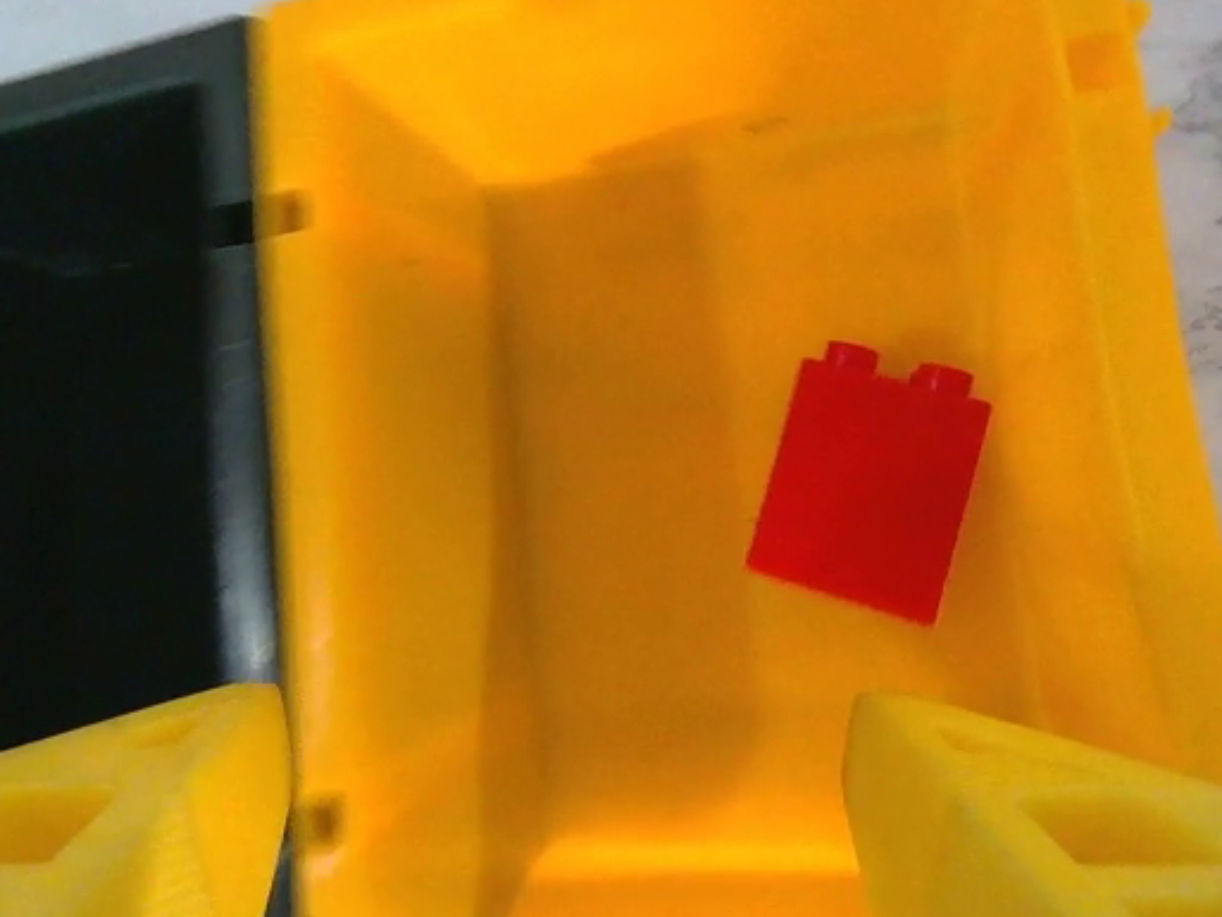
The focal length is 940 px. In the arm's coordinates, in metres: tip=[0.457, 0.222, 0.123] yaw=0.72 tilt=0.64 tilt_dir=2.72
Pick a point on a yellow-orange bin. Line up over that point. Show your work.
Yellow-orange bin: pixel (396, 510)
Where the gripper would land: (722, 624)
Offset right in the image ≈ -0.043 m
Offset up in the image ≈ 0.023 m
Image right, in the arm's axes = (cos(yaw), sin(yaw)) = (cos(0.72), sin(0.72)) = (0.752, 0.659)
Image up, in the arm's axes = (-sin(yaw), cos(yaw)) = (-0.659, 0.752)
Move = offset right × image right + offset up × image up = -0.043 × (0.752, 0.659) + 0.023 × (-0.659, 0.752) = (-0.047, -0.011) m
Target = tip + move = (0.457, 0.222) + (-0.047, -0.011) = (0.410, 0.211) m
Distance to move = √((-0.047)² + (-0.011)²) = 0.048 m
Already lined up (within 0.02 m)? 0.048 ≥ 0.02, so no
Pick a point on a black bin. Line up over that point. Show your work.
Black bin: pixel (13, 441)
Where the gripper would land: (722, 624)
Offset right in the image ≈ -0.166 m
Offset up in the image ≈ 0.039 m
Image right, in the arm's axes = (cos(yaw), sin(yaw)) = (cos(0.72), sin(0.72)) = (0.752, 0.659)
Image up, in the arm's axes = (-sin(yaw), cos(yaw)) = (-0.659, 0.752)
Move = offset right × image right + offset up × image up = -0.166 × (0.752, 0.659) + 0.039 × (-0.659, 0.752) = (-0.151, -0.080) m
Target = tip + move = (0.457, 0.222) + (-0.151, -0.080) = (0.306, 0.142) m
Distance to move = √((-0.151)² + (-0.080)²) = 0.171 m
Already lined up (within 0.02 m)? 0.171 ≥ 0.02, so no
